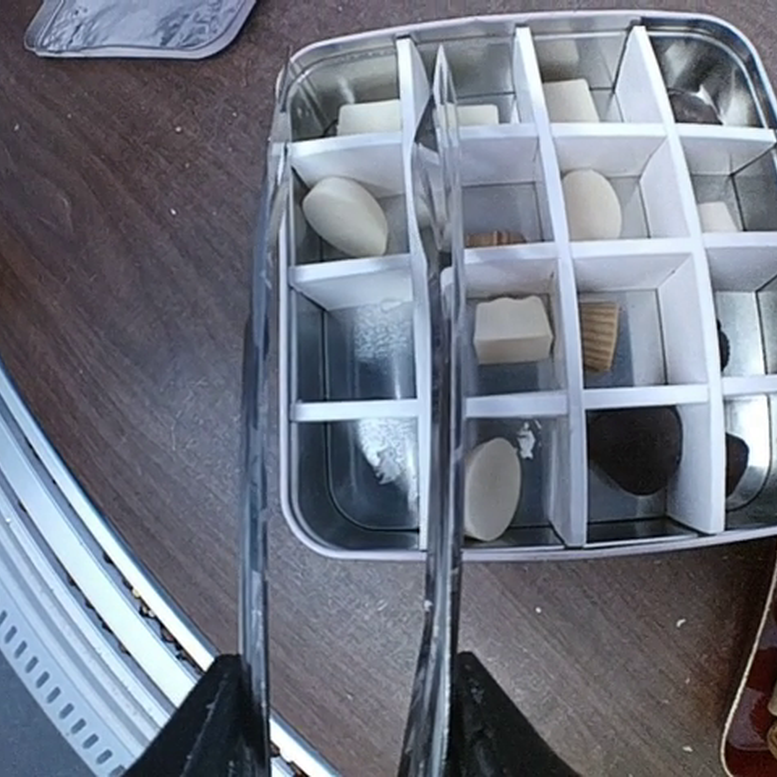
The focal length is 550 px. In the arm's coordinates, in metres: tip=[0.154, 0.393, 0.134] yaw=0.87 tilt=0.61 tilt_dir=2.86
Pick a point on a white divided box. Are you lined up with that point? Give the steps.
White divided box: pixel (355, 355)
Spot straight below the gripper: (428, 561)
Error right in the image ~ -0.026 m
Error up in the image ~ 0.083 m
Image right, in the arm's axes = (cos(yaw), sin(yaw)) = (cos(0.87), sin(0.87)) = (0.645, 0.764)
Image up, in the arm's axes = (-sin(yaw), cos(yaw)) = (-0.764, 0.645)
Move = error right * image right + error up * image up = -0.026 * (0.645, 0.764) + 0.083 * (-0.764, 0.645) = (-0.080, 0.034) m
New position = tip + move = (0.154, 0.393) + (-0.080, 0.034) = (0.074, 0.427) m
Length of the move = sqrt((-0.080)**2 + 0.034**2) = 0.087 m
Lined up (within 0.02 m)? 0.087 >= 0.02, so no
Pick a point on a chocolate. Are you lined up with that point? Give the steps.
Chocolate: pixel (636, 441)
Spot straight below the gripper: (428, 561)
Error right in the image ~ 0.077 m
Error up in the image ~ 0.044 m
Image right, in the arm's axes = (cos(yaw), sin(yaw)) = (cos(0.87), sin(0.87)) = (0.645, 0.764)
Image up, in the arm's axes = (-sin(yaw), cos(yaw)) = (-0.764, 0.645)
Move = error right * image right + error up * image up = 0.077 * (0.645, 0.764) + 0.044 * (-0.764, 0.645) = (0.016, 0.087) m
New position = tip + move = (0.154, 0.393) + (0.016, 0.087) = (0.170, 0.480) m
Length of the move = sqrt(0.016**2 + 0.087**2) = 0.088 m
Lined up (within 0.02 m)? 0.088 >= 0.02, so no
